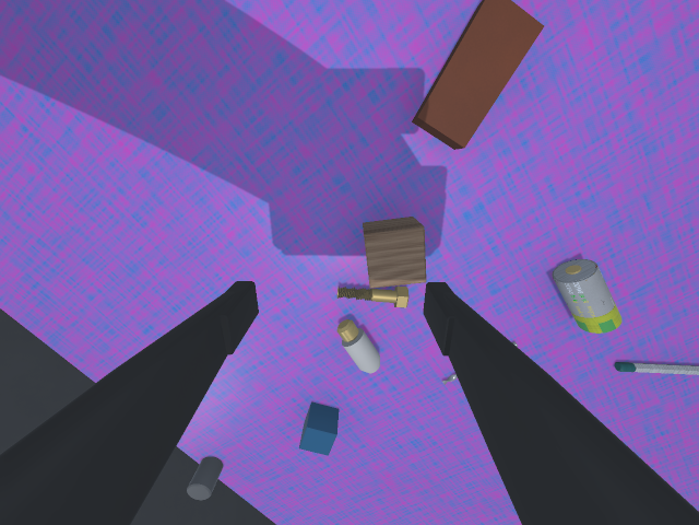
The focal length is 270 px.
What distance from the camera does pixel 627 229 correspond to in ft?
0.626

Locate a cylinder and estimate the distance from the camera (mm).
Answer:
(204, 478), 262 mm

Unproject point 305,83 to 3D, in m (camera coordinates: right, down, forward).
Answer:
(-0.027, -0.110, 0.165)

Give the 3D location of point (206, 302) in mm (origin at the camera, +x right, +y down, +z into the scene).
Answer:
(-117, 33, 220)

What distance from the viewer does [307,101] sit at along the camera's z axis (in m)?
0.169

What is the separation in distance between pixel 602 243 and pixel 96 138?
0.360 metres

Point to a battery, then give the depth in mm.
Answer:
[587, 295], 182 mm

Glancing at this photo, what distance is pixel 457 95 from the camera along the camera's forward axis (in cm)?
15.0

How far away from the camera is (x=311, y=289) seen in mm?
213

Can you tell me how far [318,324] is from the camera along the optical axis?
0.735 ft

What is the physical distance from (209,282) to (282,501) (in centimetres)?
27.5

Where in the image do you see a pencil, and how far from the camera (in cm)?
[656,368], 22.3 cm

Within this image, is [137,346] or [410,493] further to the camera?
[410,493]

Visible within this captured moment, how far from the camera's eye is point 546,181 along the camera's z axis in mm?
181

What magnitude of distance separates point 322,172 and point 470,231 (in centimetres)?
11.3

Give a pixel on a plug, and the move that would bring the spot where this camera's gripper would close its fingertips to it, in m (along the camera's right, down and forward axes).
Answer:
[358,347], offset (0.011, 0.048, 0.079)

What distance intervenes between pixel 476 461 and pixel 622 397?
146mm

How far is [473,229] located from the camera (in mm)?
193

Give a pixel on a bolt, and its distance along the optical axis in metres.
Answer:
(377,294), 0.200 metres

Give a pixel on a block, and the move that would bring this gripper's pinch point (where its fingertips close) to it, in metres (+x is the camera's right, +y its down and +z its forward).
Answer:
(394, 252), offset (0.032, -0.023, 0.035)

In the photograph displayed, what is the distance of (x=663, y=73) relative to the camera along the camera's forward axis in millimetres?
159

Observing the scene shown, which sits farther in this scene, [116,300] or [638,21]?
[116,300]

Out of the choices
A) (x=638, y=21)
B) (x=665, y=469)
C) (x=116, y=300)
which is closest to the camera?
(x=638, y=21)
